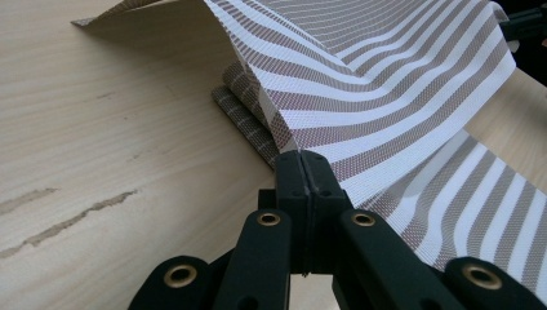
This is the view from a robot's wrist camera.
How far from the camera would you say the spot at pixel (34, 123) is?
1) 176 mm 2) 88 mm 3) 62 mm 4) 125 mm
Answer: 1
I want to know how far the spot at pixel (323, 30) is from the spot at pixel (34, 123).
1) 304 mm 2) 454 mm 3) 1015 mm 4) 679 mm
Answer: 1
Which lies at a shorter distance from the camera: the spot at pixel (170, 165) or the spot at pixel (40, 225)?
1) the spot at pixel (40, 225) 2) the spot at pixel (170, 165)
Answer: 1
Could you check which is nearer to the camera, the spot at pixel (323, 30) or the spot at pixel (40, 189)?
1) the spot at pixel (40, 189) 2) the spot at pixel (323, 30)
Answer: 1
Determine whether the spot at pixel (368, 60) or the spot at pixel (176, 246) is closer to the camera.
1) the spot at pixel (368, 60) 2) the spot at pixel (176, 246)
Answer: 2
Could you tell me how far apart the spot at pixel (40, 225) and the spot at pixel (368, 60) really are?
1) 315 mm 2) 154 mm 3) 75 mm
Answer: 1
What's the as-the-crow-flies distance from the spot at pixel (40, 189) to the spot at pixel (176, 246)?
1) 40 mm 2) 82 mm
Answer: 2
